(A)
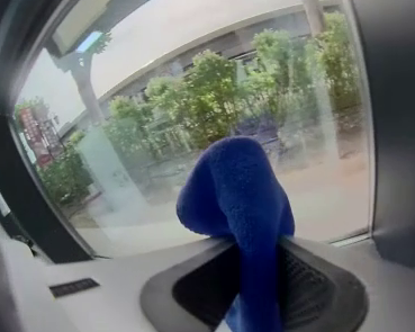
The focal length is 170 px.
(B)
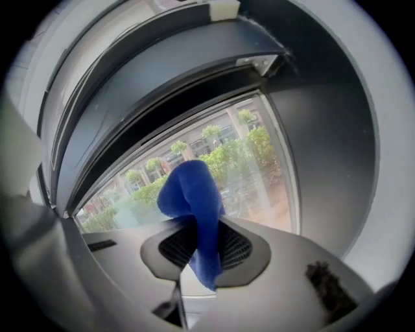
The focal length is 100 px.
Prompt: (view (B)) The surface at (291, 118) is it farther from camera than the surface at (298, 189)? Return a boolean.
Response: false

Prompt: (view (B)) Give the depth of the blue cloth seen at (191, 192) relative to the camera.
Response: I'd say 9.5 centimetres.

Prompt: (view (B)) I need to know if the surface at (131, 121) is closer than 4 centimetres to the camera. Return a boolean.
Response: false

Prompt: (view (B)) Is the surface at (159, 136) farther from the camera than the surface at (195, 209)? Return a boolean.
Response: true

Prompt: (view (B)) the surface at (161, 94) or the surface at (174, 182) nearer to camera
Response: The surface at (161, 94), I think.

